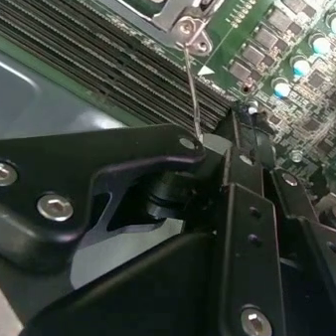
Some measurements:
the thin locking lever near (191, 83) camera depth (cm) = 20.3
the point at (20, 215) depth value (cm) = 6.9
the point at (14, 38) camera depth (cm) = 20.4
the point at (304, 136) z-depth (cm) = 21.7
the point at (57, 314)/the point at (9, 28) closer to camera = point at (57, 314)
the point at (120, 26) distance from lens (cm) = 19.4
